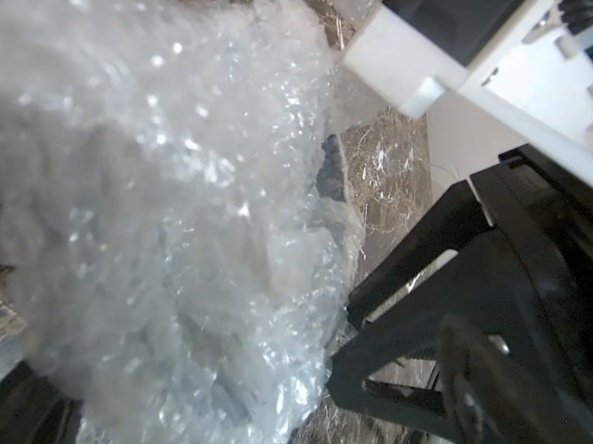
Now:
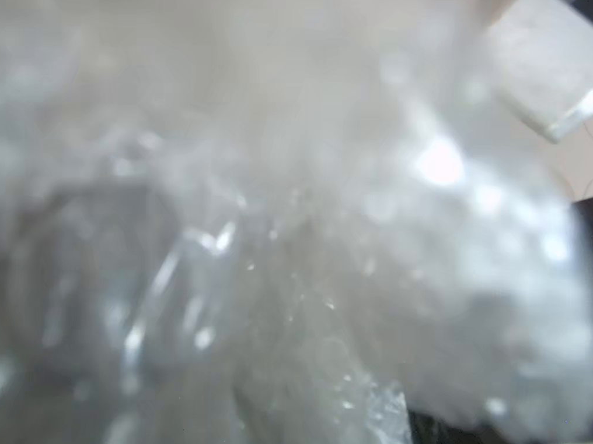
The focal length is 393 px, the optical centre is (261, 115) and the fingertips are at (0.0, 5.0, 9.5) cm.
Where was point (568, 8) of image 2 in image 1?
[404, 24]
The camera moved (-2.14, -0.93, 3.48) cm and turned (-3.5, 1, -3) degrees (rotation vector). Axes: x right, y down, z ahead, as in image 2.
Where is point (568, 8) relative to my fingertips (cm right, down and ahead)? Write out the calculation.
Same point in image 1: (404, 24)
Lens distortion: small
With the camera's turn undone = (404, 24) rotated by (3.5, -1, 3) degrees = (404, 7)
Disparity in x = 404 - 568 = -164 px
Pixels from centre = 404 - 261 = 143 px
Depth = (focal length * move right - pixels from centre * move ahead) / disparity = (393 * (-2.14) - 143 * 3.48) / (-164) = (-841.02 - 497.64) / (-164) = -1338.66 / (-164) = 8.2 cm
Right of the camera = (x - centre x) * depth / focal length = (568 - 261) * 8.2 / 393 = 6.4 cm
Down from the camera = (y - centre y) * depth / focal length = (8 - 115) * 8.2 / 393 = -2.2 cm
From the fingertips = (right, down, depth) - fingertips = (6.4, -2.2, 8.2) - (0.0, 5.0, 9.5) = (6.4, -7.2, -1.3) cm
Between the fingers? no
